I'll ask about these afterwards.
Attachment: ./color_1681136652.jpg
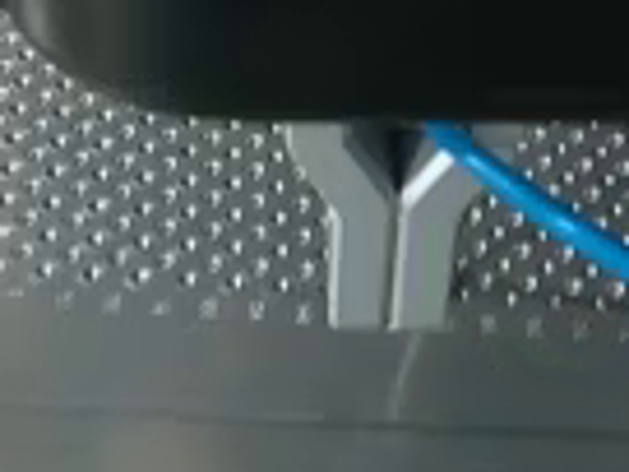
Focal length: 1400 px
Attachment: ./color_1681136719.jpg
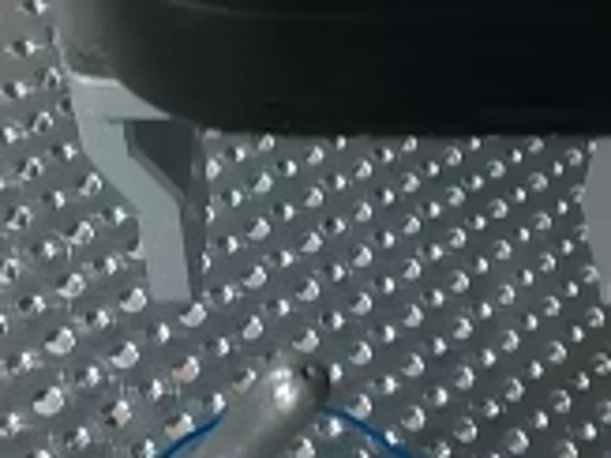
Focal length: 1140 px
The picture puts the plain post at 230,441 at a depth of 202 mm.
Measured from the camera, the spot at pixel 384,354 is 394 mm away.
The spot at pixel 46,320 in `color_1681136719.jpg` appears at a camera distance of 351 mm.
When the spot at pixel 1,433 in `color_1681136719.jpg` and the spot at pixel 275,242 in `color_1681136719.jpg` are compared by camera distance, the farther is the spot at pixel 275,242 in `color_1681136719.jpg`.
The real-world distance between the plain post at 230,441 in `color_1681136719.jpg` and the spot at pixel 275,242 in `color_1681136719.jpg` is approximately 201 mm.
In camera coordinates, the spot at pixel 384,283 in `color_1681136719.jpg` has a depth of 412 mm.
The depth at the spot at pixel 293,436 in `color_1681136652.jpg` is 543 mm.
